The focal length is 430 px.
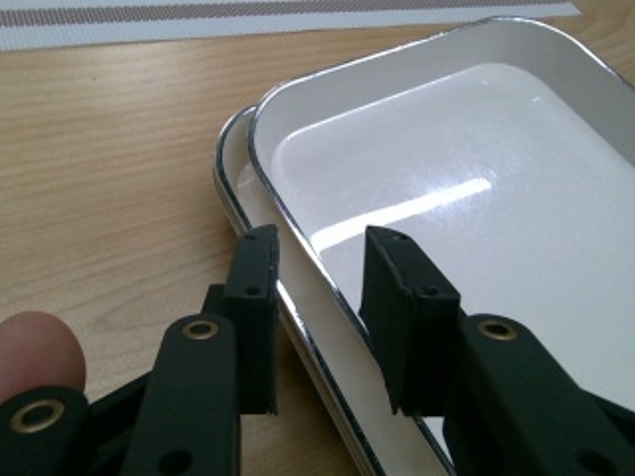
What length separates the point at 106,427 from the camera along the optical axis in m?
0.06

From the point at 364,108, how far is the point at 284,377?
0.12m

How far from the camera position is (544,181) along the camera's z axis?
7.16 inches

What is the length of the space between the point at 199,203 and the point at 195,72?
69 mm

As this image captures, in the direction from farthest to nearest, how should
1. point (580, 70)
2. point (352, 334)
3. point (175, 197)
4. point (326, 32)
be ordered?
point (326, 32)
point (580, 70)
point (175, 197)
point (352, 334)

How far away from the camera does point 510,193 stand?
176mm

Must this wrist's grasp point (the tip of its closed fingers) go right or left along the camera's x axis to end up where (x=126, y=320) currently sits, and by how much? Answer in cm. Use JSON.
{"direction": "left", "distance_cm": 5.5}

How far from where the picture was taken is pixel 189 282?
130 mm

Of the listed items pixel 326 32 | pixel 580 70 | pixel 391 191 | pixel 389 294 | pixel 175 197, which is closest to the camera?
pixel 389 294

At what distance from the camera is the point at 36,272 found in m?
0.12

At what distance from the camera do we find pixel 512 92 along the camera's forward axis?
0.663 ft

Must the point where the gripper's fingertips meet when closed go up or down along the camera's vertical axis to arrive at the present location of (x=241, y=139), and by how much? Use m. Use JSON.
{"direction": "up", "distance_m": 0.041}

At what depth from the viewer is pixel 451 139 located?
184 mm

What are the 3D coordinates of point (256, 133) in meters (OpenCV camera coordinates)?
(-0.021, -0.036, 0.146)

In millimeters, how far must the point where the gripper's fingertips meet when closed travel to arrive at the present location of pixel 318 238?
33

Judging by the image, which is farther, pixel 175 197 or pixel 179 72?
pixel 179 72

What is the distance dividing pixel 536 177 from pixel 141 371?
0.540ft

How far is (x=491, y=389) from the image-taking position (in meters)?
0.06

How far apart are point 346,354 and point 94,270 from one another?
7.8cm

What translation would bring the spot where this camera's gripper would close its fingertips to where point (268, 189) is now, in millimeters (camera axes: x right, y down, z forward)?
(-15, -22, 10)

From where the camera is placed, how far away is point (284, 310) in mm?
102

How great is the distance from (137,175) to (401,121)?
108 millimetres

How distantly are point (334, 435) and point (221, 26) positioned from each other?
7.24 inches

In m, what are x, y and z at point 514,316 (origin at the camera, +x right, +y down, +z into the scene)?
(0.065, 0.026, 0.147)

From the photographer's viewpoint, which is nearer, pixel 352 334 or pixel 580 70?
pixel 352 334

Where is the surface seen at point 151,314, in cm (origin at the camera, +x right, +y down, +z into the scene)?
(-4.8, 2.2, 12.2)

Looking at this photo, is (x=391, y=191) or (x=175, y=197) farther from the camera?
(x=391, y=191)
